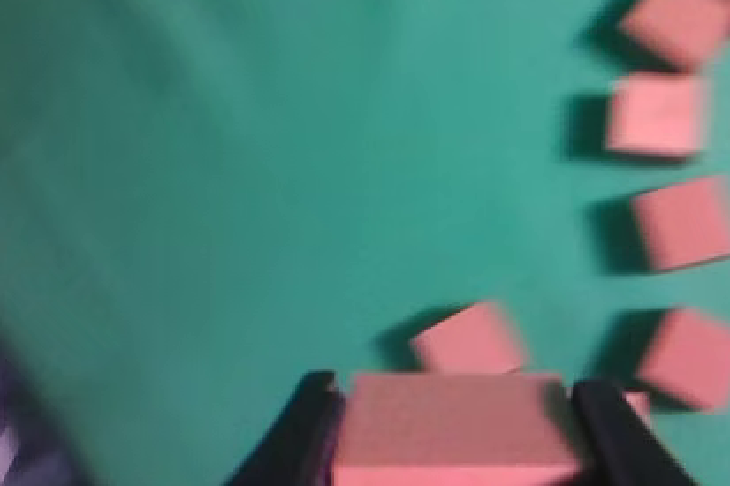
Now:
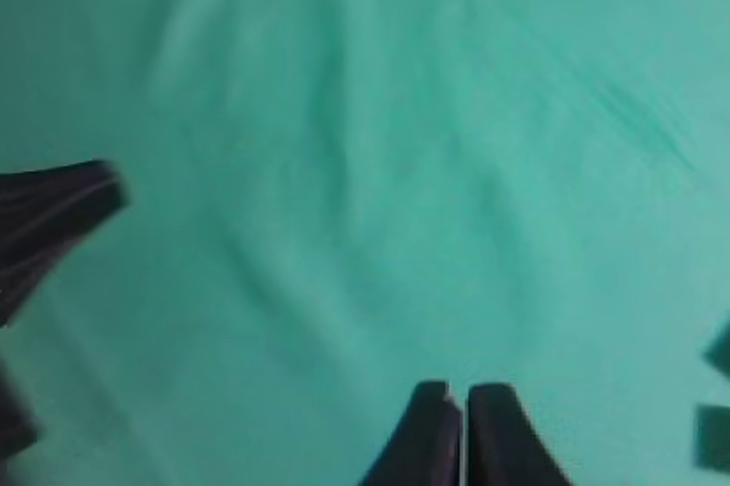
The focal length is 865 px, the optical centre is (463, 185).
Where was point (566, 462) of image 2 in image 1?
[426, 163]
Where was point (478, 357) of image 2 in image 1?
[335, 61]
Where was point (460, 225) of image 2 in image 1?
out of view
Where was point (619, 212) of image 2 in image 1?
out of view
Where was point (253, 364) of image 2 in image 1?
[115, 87]
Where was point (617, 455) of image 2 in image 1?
[479, 151]
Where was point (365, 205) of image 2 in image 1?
out of view
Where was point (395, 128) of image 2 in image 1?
out of view
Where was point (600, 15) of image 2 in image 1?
out of view
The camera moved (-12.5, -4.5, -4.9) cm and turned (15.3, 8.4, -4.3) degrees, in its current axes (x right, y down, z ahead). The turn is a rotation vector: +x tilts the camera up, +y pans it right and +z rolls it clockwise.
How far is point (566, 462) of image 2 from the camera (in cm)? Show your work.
In image 1: (426, 163)
Lens distortion: small
Corrected for the turn = (426, 163) rotated by (-15.3, -8.4, 4.3) degrees = (286, 392)
Parallax in x = 286 - 566 = -280 px
Pixels from centre = 286 - 463 = -177 px
Depth = (focal length * move right - pixels from centre * move ahead) / parallax = (865 * (-12.5) - (-177) * (-4.9)) / (-280) = (-10812.5 - 867.3) / (-280) = -11679.8 / (-280) = 41.7 cm
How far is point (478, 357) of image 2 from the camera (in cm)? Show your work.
In image 1: (335, 61)
Lens distortion: small
Corrected for the turn = (335, 61) rotated by (-15.3, -8.4, 4.3) degrees = (203, 279)
Parallax in x = 203 - 478 = -275 px
Pixels from centre = 203 - 463 = -260 px
Depth = (focal length * move right - pixels from centre * move ahead) / parallax = (865 * (-12.5) - (-260) * (-4.9)) / (-275) = (-10812.5 - 1274) / (-275) = -12086.5 / (-275) = 44.0 cm
